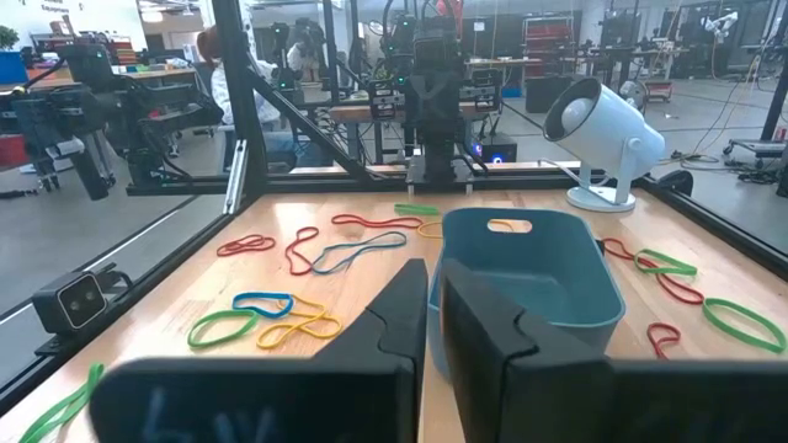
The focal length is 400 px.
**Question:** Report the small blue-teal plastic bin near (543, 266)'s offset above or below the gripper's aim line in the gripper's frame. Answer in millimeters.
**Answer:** Go 144 mm down.

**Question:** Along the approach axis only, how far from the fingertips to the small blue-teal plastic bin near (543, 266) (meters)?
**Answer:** The small blue-teal plastic bin near (543, 266): 0.299 m.

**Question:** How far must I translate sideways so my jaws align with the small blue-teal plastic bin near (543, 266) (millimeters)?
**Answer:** Should be 154 mm to the right.

